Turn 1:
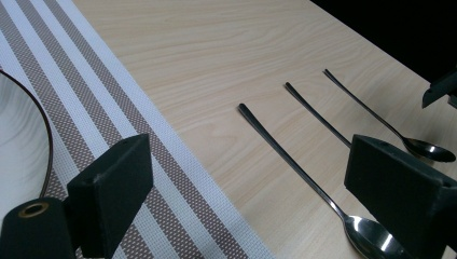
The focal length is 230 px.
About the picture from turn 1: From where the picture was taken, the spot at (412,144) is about 0.282 m away.
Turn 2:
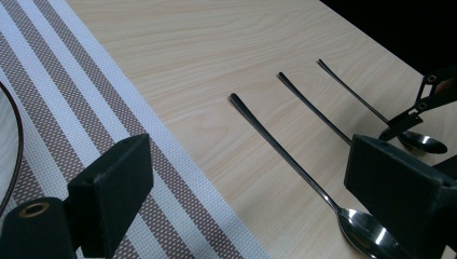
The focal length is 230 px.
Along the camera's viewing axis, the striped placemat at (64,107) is 0.161 m out.
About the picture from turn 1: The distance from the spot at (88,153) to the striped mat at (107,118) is 0.034 m.
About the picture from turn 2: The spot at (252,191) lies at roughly 0.171 m from the camera.
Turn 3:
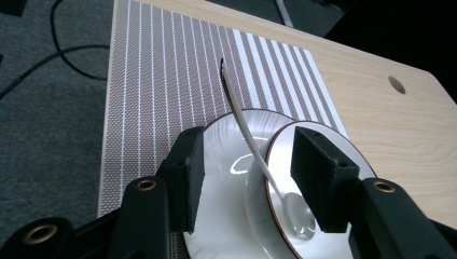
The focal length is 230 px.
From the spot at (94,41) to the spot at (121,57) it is 0.988 m.
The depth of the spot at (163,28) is 0.283 m.
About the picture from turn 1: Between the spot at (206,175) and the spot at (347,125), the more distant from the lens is the spot at (347,125).
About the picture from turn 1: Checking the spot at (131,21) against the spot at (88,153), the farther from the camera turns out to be the spot at (131,21).
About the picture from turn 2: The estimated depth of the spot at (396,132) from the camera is 0.206 m.
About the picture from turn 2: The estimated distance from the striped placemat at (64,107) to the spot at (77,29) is 0.094 m.
